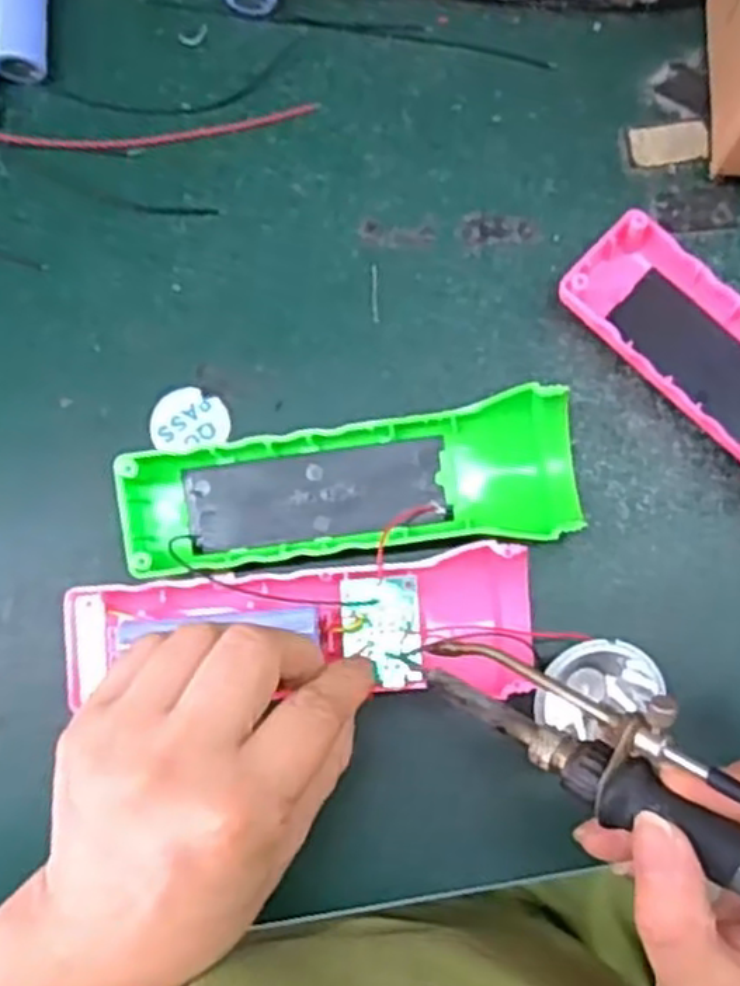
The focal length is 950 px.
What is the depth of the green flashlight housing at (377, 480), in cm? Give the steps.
Edge pixels: (120, 522), (574, 457)
Physical size: about 16.0 cm
Size in pixels = sqrt((574 - 120)^2 + (522 - 457)^2) = 459 px
Distance = focal length * physical size / size in pixels = 950 * 16.0 / 459 = 33.1 cm
